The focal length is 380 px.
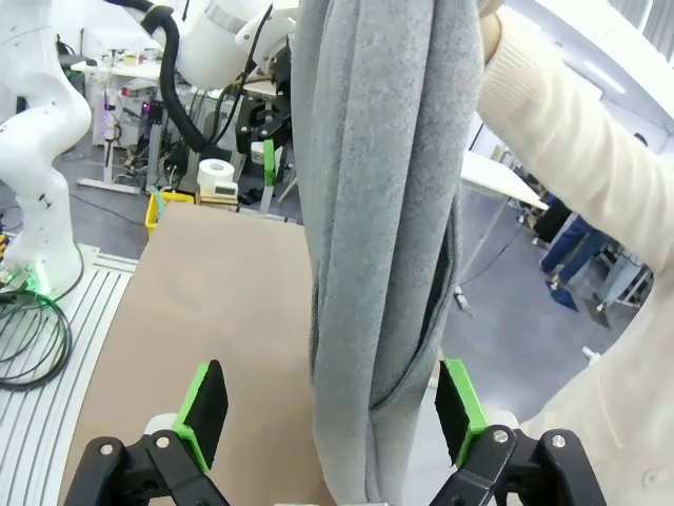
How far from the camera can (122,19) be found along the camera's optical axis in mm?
2656

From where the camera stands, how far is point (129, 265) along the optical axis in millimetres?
809

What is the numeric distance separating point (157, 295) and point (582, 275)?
4.070m

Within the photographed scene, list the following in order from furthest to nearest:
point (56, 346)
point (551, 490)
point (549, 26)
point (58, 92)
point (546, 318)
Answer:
1. point (549, 26)
2. point (546, 318)
3. point (56, 346)
4. point (58, 92)
5. point (551, 490)

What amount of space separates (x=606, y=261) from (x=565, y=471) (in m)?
4.818

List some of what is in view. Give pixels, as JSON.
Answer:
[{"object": "pants", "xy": [380, 242]}]

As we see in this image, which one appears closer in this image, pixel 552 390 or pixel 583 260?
pixel 552 390

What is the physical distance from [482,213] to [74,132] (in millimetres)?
3962

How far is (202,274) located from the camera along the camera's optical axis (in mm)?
675

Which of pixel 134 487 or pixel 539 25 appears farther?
pixel 539 25

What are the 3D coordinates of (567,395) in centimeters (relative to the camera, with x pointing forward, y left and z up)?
(51.7, -37.5, -21.2)

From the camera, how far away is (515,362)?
209.5 centimetres

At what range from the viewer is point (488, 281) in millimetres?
2737

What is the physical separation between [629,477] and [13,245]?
1.130m

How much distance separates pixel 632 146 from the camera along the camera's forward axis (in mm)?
310

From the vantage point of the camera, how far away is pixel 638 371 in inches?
14.83

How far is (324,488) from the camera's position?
1.420 ft

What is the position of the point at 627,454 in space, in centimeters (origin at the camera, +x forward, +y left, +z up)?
(33.9, -37.0, -24.1)
